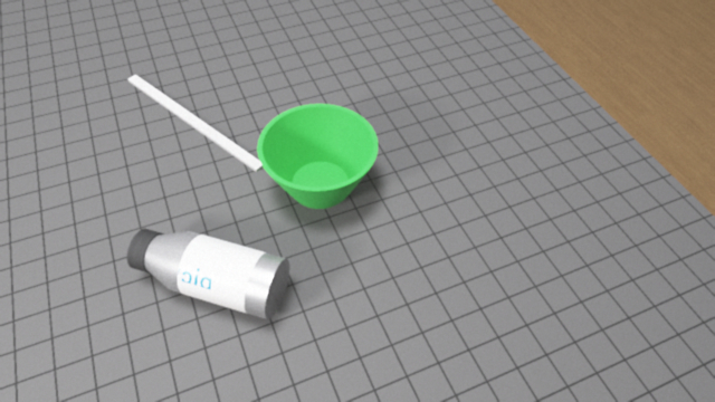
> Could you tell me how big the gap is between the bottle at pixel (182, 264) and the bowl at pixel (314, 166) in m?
0.051
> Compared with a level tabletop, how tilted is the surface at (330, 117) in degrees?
68
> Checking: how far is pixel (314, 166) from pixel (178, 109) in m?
0.149
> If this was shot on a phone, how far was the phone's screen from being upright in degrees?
52
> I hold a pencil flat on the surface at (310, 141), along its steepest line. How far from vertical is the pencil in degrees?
24
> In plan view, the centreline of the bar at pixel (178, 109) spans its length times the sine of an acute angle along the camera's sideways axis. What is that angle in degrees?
51
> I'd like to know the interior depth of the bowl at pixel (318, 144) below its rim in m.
0.046
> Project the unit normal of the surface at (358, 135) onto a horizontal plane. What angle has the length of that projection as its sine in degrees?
68
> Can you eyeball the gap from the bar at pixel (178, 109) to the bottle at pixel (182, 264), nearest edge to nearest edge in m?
0.090
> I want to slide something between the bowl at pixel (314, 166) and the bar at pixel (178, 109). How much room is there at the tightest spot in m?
0.025
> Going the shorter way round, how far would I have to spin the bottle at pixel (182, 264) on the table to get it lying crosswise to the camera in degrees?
17
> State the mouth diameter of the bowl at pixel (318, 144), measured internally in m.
0.086
